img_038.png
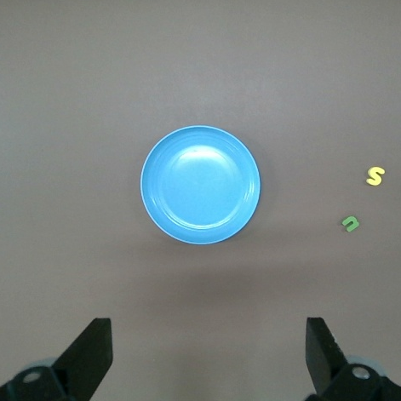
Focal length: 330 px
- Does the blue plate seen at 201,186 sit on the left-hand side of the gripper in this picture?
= yes
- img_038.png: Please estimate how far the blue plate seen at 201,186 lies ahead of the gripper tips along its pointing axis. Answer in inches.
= 16
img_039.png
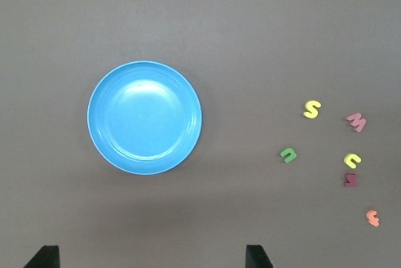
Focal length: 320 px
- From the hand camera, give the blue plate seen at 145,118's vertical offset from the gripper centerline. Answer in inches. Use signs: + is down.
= -2
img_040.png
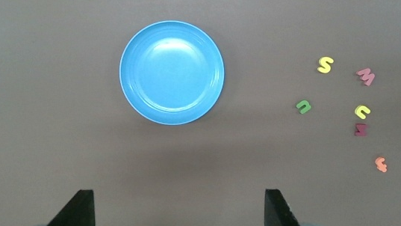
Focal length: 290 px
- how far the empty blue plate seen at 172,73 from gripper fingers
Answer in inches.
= 16
